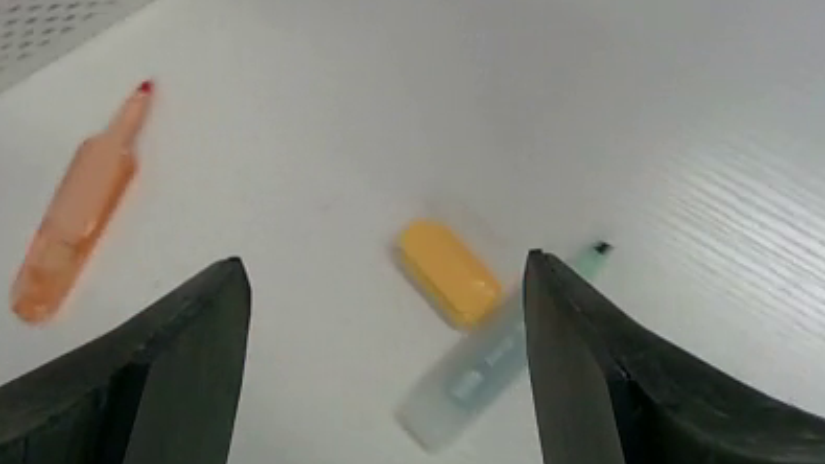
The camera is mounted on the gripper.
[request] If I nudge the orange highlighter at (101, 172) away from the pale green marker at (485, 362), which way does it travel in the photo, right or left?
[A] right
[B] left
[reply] [B] left
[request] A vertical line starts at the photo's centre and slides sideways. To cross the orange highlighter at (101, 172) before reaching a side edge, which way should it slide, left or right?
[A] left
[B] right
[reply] [A] left
